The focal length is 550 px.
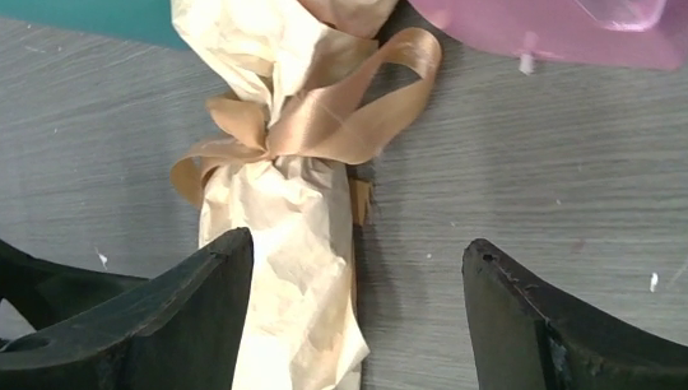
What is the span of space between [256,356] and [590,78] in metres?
0.219

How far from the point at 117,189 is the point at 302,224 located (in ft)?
0.807

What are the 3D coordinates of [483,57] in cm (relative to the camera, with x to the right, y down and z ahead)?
(7.0, -6.9, 27.3)

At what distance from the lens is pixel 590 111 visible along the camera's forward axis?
24.7 cm

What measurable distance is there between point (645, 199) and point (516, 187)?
2.29 inches

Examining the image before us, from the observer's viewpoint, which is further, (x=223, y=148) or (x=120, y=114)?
(x=120, y=114)

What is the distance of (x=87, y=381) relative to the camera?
0.064 metres

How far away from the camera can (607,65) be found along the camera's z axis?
241mm

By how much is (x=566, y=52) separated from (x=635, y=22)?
5.4 cm

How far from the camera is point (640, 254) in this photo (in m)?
0.241

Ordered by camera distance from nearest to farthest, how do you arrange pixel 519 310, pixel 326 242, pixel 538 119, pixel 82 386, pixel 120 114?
pixel 82 386 → pixel 519 310 → pixel 538 119 → pixel 326 242 → pixel 120 114

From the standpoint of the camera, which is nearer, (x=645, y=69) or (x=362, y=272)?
(x=645, y=69)

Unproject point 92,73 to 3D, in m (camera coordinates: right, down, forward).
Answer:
(-0.209, -0.102, 0.464)

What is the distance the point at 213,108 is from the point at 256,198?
5.9 centimetres

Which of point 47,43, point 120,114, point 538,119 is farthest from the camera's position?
point 47,43

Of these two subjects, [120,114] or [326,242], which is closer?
[326,242]

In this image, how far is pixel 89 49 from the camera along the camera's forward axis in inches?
18.26

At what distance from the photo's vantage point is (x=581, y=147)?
250 mm

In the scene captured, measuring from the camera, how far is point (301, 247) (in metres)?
0.284

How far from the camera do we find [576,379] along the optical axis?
69mm

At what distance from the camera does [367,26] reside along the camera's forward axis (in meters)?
0.262

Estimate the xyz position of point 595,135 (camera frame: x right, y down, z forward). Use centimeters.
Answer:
(11.5, -2.7, 24.7)
